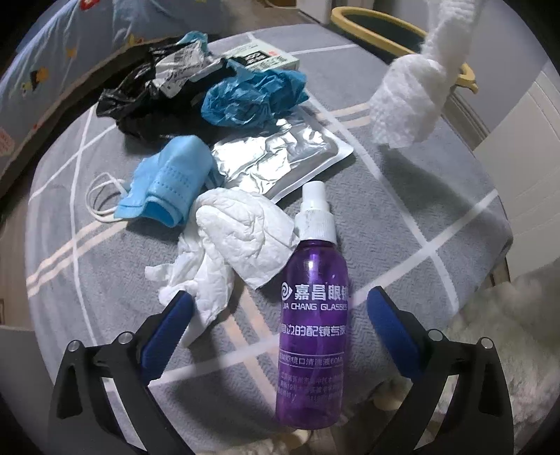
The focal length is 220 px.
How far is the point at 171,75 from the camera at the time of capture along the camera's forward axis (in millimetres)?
105

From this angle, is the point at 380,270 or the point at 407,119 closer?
the point at 407,119

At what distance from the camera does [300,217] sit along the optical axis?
4.26 inches

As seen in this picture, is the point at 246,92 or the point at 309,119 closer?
the point at 246,92

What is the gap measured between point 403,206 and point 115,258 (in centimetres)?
20.8

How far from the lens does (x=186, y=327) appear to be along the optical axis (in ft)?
0.340

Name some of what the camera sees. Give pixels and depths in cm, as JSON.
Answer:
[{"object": "grey checked cushion", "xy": [403, 210], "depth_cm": 13.0}, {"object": "crumpled white tissue", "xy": [231, 242], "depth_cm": 9.9}, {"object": "black bag", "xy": [140, 102], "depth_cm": 11.4}, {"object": "silver foil pouch", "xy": [280, 154], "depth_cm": 13.2}, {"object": "blue face mask", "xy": [168, 186], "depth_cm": 9.6}, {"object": "purple spray bottle", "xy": [312, 329], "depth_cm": 8.4}]

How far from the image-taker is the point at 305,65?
181 mm

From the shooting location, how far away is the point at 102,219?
131mm

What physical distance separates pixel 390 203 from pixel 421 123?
6.2 centimetres

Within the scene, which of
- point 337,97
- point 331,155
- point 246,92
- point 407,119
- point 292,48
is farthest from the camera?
point 292,48

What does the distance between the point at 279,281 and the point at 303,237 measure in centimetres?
3.2

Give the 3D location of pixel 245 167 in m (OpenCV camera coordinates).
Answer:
(-0.022, -0.040, 0.131)

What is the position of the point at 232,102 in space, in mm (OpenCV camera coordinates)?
(-31, -83, 119)

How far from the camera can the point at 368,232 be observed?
126 millimetres

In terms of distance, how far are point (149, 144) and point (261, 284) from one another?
0.157 metres

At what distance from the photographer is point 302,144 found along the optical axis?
0.136 meters

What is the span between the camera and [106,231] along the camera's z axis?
12.8 centimetres
